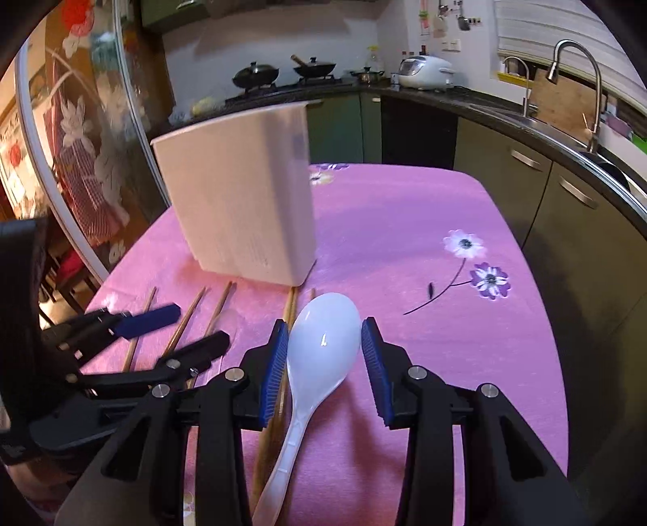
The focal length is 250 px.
Need depth of the spot at pixel (x=453, y=204) from the camera. In inches, please.
=> Approx. 12.4 inches
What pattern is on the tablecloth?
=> White and purple flowers
Guess how far the white rice cooker @ (x=425, y=72) is from the lens. In inches, please.
=> Approx. 35.6 inches
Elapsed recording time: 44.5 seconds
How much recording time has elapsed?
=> 44.5 seconds
Which of the two, the white plastic spoon @ (x=323, y=348) or the spot at pixel (x=400, y=235), is further from the camera?
=> The spot at pixel (x=400, y=235)
distance from the white rice cooker @ (x=425, y=72) to the pink tablecloth @ (x=404, y=227), in inches?
=> Approx. 47.9 inches
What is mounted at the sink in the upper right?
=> A curved metal faucet
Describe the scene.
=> A robot gripper with dark jaws and blue pads reaches over a pink table in a kitchen. A white spoon, several thin wooden sticks and a pale container lie on the table. Green cabinets, a dark counter with pots and a sink are behind it.
